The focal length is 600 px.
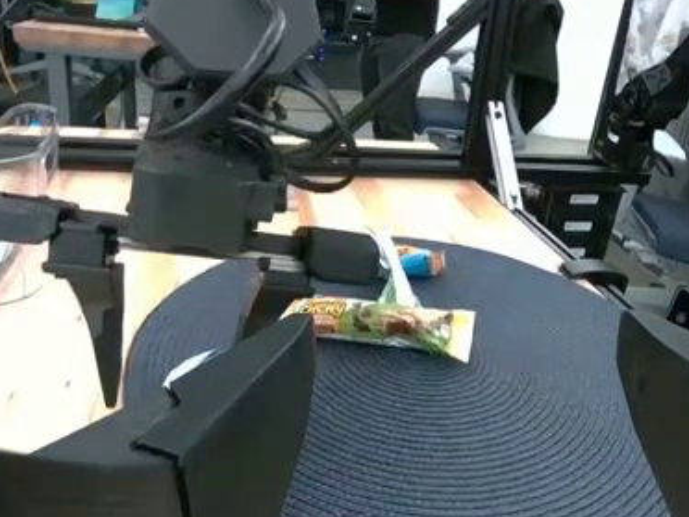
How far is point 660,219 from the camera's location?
1.804 meters

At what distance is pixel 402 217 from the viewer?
65.6cm

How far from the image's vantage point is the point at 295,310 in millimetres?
427

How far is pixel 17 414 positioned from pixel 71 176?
0.413m

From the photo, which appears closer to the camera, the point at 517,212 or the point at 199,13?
the point at 199,13

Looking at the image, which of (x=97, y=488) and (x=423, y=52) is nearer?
(x=97, y=488)

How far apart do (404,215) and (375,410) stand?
336 millimetres

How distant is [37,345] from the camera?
40.3cm

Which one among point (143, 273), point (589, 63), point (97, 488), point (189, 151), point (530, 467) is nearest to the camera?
point (97, 488)

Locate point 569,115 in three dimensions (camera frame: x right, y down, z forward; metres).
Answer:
(1.329, -0.842, 3.374)

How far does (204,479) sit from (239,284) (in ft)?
1.393

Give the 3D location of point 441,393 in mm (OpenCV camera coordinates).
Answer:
(62, 85, 376)

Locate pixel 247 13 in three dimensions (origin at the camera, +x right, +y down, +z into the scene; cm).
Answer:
(-3.8, -9.7, 23.9)

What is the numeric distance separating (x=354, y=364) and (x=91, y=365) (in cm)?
16.0

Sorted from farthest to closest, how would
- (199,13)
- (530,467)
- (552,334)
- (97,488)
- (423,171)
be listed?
(423,171), (552,334), (530,467), (199,13), (97,488)

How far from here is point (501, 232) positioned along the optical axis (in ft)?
2.097

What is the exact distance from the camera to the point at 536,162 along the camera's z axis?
865 millimetres

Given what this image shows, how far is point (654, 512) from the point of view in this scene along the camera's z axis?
0.294m

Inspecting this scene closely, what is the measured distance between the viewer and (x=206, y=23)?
9.19 inches

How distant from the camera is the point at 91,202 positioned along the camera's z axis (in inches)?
25.05

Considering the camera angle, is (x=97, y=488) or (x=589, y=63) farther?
(x=589, y=63)

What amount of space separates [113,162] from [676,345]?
0.731 metres

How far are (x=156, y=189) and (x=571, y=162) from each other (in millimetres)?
744
